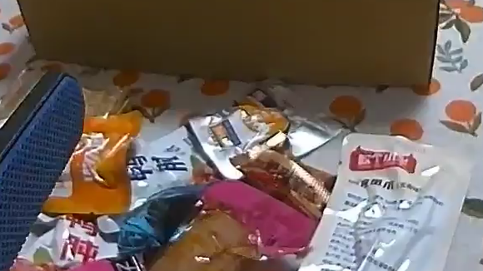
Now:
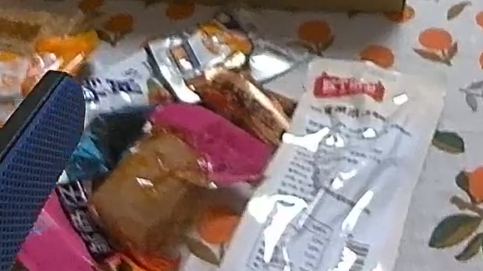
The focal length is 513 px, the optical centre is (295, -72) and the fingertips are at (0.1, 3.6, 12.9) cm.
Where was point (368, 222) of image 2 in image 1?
out of view
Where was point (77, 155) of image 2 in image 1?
[127, 228]
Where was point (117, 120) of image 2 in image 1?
[171, 202]
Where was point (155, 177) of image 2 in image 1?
[211, 254]
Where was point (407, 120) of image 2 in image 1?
[439, 191]
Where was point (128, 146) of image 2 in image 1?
[182, 225]
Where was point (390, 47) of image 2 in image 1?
[418, 121]
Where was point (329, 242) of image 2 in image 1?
out of view
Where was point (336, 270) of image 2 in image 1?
out of view
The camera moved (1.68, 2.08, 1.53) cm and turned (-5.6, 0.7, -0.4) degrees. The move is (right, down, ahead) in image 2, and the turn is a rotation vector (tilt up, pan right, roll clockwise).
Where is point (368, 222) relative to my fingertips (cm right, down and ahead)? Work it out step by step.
Match in image 1: out of view, so can't triangulate
Depth by eye ≈ 18.3 cm
Right of the camera ≈ 3.0 cm
Down from the camera ≈ 12.0 cm
Offset = (right, down, depth) - fingertips = (3.0, 12.0, 18.3) - (0.1, 3.6, 12.9) = (2.9, 8.4, 5.4) cm
Between the fingers? no
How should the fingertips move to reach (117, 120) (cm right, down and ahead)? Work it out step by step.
Match in image 1: (171, 202)
Lens distortion: large, but it has little effect on this depth
With the camera's turn undone = (171, 202) rotated by (5.6, -0.7, 0.4) degrees = (168, 140)
Shift in x = 168 - 117 = 51 px
Pixels from centre = 168 - 295 = -127 px
Depth = (focal length · move right - pixels from centre · move ahead) / shift = (513 · 1.68 - (-127) · 1.53) / 51 = (861.84 - (-194.31)) / 51 = 1056.15 / 51 = 20.7 cm
Right of the camera ≈ -8.0 cm
Down from the camera ≈ 8.6 cm
Offset = (right, down, depth) - fingertips = (-8.0, 8.6, 20.7) - (0.1, 3.6, 12.9) = (-8.1, 5.0, 7.8) cm
Between the fingers? no
